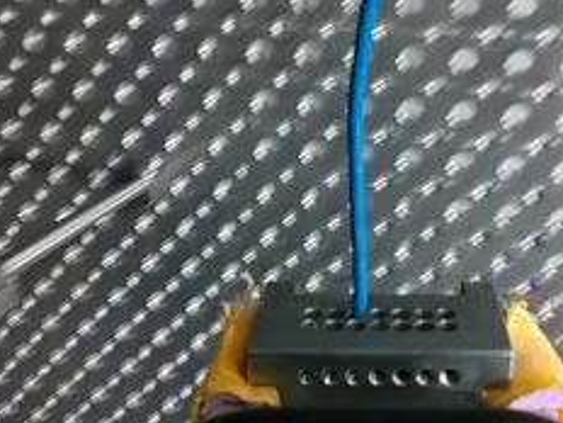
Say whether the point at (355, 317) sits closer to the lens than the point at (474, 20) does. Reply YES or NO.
YES
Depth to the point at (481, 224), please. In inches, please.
11.3
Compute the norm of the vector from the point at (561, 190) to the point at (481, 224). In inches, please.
1.3
